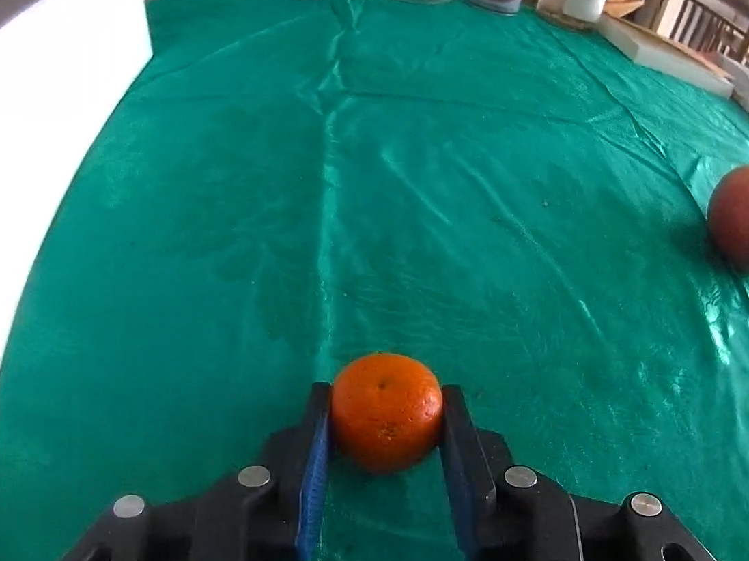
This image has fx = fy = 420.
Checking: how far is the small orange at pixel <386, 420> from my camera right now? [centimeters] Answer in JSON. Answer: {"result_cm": 10.3}
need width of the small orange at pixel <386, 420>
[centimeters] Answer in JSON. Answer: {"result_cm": 2.9}
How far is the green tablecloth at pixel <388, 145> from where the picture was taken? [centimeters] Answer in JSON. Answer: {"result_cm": 21.2}
